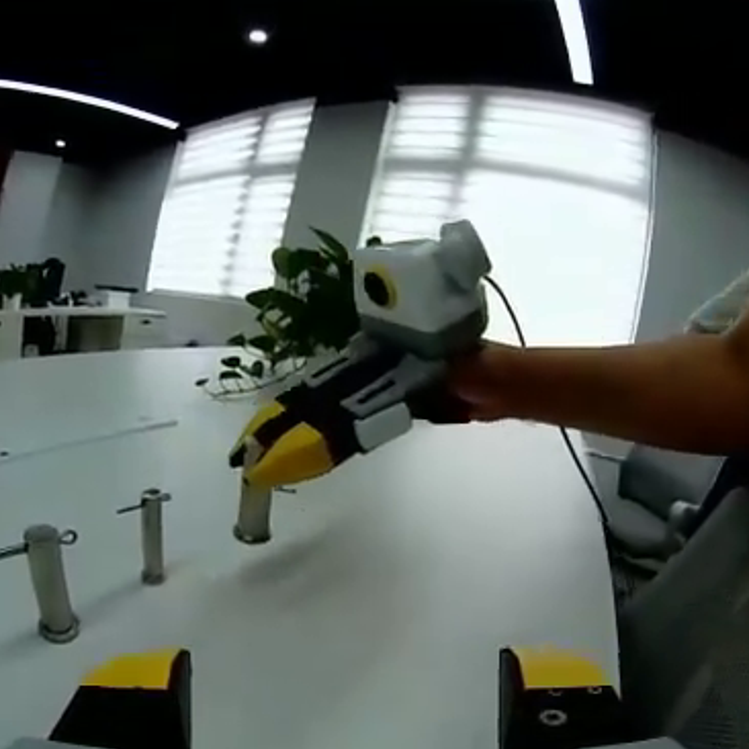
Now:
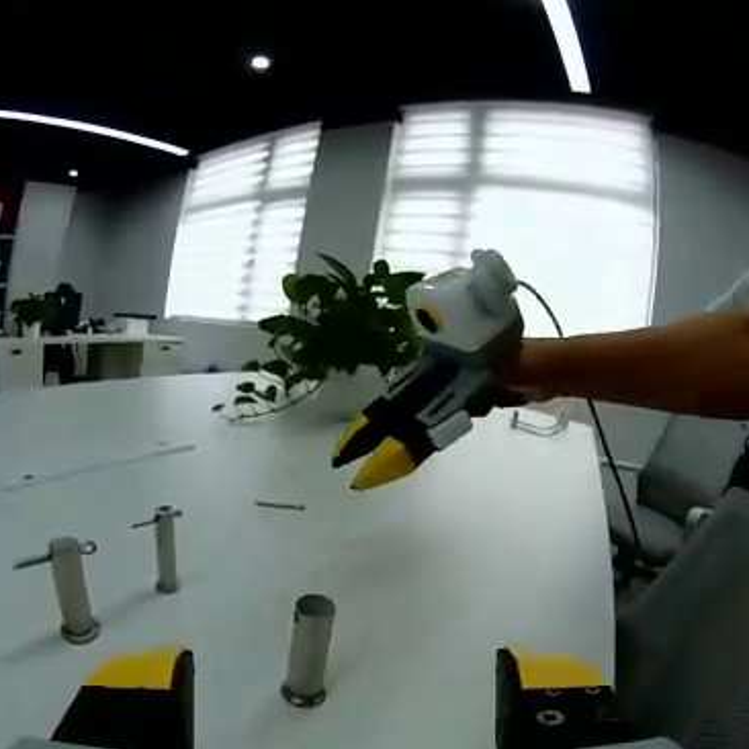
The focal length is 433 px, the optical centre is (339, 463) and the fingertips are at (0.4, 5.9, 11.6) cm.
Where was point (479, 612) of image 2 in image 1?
[474, 608]
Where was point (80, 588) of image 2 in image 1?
[59, 581]
